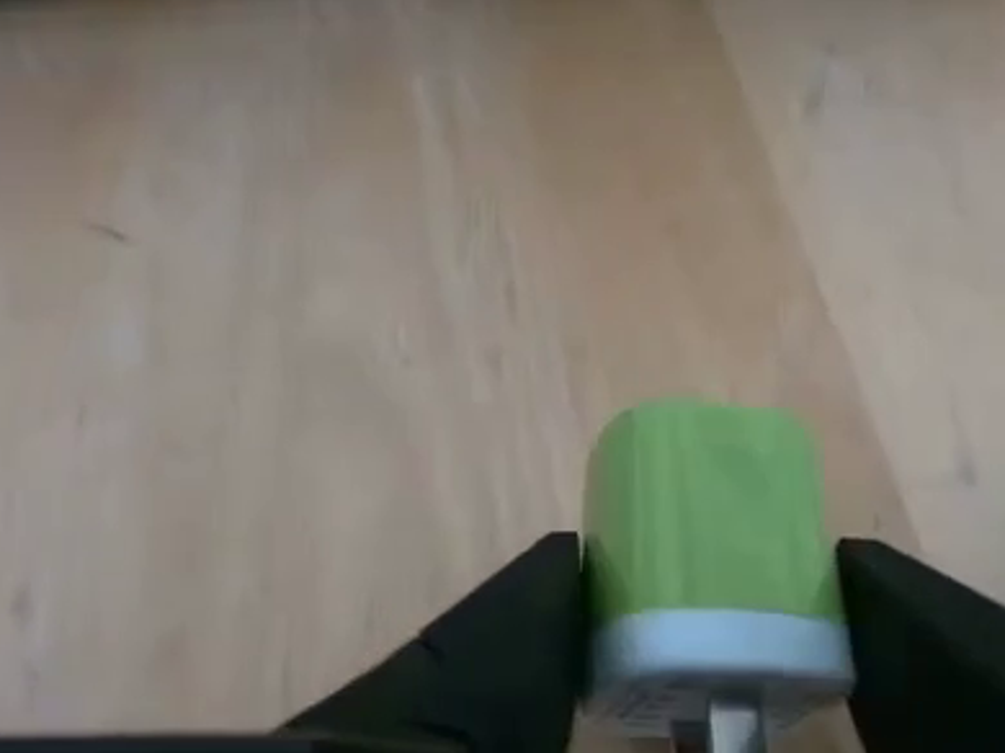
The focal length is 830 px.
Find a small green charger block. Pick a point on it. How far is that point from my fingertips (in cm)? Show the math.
Where the fingertips would meet: pixel (704, 564), depth ~ 10.9 cm
Small green charger block: pixel (707, 545), depth ~ 9.1 cm
Ahead = object depth - fingertip depth = 9.1 - 10.9 = -1.8 cm
Right of the fingertips ~ -0.1 cm
Down from the fingertips ~ -0.5 cm
Straight-line distance = sqrt(ahead**2 + right**2 + down**2) = sqrt((-1.8)**2 + (-0.1)**2 + (-0.5)**2) = 1.9 cm
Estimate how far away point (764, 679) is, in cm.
8.6
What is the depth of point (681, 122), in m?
0.17
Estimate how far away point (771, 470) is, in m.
0.10
